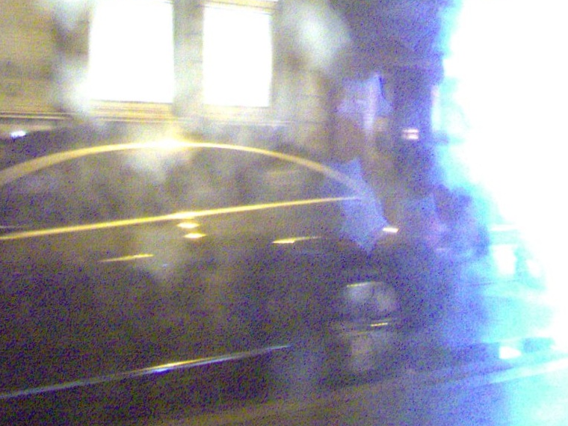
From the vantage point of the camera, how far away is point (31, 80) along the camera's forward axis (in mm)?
7480

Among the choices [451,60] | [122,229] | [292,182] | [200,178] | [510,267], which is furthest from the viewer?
[451,60]

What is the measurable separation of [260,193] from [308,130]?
5.13 metres

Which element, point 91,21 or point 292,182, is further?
point 91,21

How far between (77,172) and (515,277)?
5.60 meters

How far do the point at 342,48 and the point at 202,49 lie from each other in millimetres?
1958

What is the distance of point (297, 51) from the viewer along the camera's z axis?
9111 mm

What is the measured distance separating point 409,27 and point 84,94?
463 cm

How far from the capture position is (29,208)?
138 inches

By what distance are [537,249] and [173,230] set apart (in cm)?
578

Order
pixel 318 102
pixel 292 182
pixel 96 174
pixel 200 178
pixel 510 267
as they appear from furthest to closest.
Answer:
pixel 318 102 > pixel 510 267 > pixel 96 174 > pixel 292 182 > pixel 200 178

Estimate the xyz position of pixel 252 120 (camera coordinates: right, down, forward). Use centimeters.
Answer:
(-39, -109, 897)

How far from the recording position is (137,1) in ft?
26.9

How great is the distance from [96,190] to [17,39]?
4065mm

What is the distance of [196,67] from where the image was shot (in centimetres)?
833

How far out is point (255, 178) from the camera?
4358 millimetres

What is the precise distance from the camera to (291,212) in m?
4.40

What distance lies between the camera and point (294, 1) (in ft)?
29.6

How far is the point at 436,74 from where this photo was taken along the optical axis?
33.9 ft

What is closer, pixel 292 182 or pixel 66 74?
pixel 292 182

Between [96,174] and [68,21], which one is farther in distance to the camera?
[68,21]

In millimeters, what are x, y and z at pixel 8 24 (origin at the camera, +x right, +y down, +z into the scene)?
(-2858, -1868, 7282)

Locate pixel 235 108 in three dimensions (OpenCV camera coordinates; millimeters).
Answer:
(-599, -1241, 9037)
